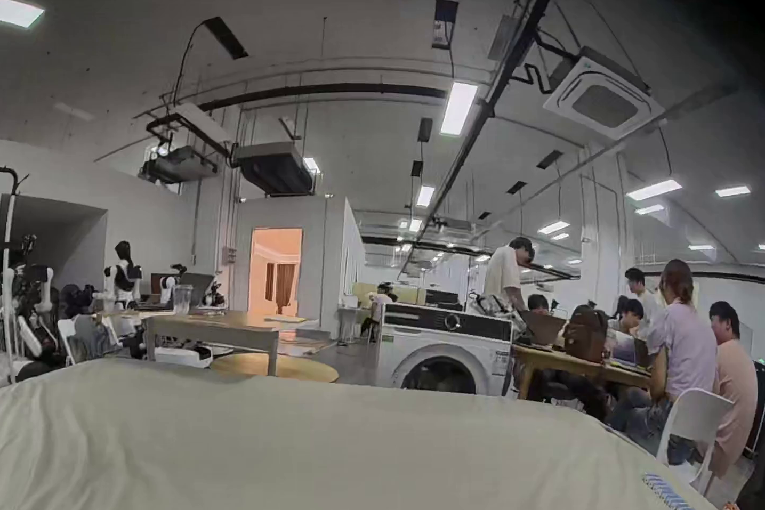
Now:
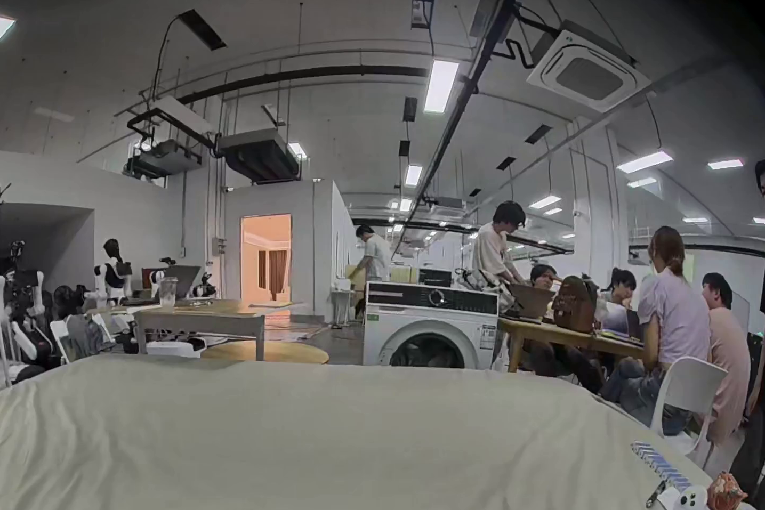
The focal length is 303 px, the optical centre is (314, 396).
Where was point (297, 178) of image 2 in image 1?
[310, 193]
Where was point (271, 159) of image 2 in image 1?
[286, 172]
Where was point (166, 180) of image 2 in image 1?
[181, 186]
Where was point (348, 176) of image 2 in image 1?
[360, 193]
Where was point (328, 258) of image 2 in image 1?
[337, 275]
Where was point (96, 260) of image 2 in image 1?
[106, 261]
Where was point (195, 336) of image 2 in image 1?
[202, 344]
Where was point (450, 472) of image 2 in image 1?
[479, 503]
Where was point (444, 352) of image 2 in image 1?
[454, 375]
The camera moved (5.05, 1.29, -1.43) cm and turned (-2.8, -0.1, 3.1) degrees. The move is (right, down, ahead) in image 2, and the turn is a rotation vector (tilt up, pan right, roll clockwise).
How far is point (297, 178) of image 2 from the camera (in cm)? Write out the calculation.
In image 1: (310, 193)
Lens distortion: too large to triangulate
Depth ≈ 528.1 cm
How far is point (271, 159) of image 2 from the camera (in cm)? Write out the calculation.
In image 1: (286, 172)
Lens distortion: too large to triangulate
Depth ≈ 421.0 cm
